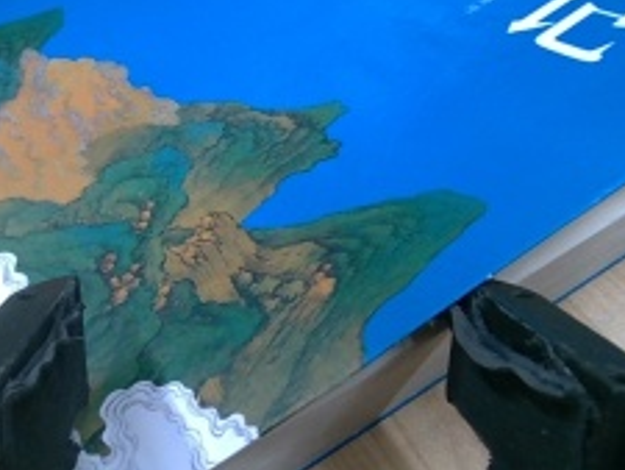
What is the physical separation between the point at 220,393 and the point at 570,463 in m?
0.05

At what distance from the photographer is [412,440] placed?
0.12m

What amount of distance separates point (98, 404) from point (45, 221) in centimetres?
4.3

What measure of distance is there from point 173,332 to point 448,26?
91mm

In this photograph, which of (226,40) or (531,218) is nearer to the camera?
(531,218)

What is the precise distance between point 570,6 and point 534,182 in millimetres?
48

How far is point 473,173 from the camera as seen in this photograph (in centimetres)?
11.8

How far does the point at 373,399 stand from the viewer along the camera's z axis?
0.11m

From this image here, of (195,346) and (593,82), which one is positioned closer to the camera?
(195,346)

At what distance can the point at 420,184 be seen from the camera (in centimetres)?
11.8

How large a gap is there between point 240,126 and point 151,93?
24mm

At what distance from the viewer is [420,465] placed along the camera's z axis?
0.12 metres

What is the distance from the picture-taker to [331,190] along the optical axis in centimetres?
11.9

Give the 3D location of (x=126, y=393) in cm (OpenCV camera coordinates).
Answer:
(-3.1, 2.6, 9.5)

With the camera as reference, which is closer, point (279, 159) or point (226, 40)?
point (279, 159)

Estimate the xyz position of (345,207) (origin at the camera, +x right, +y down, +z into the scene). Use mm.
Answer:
(6, -5, 116)

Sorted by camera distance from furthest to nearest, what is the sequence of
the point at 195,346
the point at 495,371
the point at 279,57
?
1. the point at 279,57
2. the point at 195,346
3. the point at 495,371

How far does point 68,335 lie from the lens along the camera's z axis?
7.5 cm

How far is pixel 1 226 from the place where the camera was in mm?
116

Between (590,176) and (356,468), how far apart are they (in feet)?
0.23

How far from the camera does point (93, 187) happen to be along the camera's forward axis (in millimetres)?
122

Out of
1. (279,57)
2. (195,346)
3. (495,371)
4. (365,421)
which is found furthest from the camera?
(279,57)

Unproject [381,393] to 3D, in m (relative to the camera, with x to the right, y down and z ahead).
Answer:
(0.012, 0.029, 0.113)
